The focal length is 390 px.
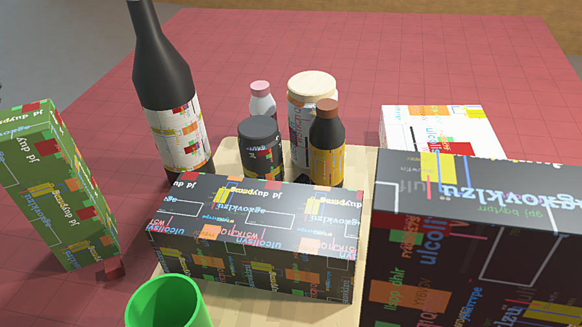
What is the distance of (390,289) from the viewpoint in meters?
0.25

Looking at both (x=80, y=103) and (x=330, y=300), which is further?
(x=80, y=103)

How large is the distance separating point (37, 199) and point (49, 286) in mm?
137

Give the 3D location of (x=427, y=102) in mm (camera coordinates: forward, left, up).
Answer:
(768, -265, 119)

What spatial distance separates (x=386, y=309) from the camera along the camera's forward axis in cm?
26.9

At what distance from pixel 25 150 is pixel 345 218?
34.2 cm

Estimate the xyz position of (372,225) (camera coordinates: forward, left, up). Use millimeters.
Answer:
(216, -45, -34)

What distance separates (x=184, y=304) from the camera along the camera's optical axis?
430mm

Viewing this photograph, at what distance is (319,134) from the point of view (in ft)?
1.74

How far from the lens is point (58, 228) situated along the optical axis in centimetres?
47.2

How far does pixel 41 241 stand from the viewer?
561 millimetres

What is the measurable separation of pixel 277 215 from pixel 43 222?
0.27 metres

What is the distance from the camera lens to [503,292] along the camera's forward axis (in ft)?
0.75

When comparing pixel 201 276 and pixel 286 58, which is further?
pixel 286 58

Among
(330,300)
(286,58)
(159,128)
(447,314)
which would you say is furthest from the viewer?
(286,58)

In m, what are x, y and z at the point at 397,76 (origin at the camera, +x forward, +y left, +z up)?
(0.850, -0.229, 0.188)

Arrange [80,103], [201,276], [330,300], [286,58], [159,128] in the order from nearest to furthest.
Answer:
[330,300] < [201,276] < [159,128] < [80,103] < [286,58]

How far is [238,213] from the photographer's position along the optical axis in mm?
461

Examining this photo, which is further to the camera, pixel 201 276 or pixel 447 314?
pixel 201 276

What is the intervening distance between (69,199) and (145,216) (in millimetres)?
141

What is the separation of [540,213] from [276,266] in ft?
0.96

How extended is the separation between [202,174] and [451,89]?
1.794 feet

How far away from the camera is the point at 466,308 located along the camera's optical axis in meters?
0.25
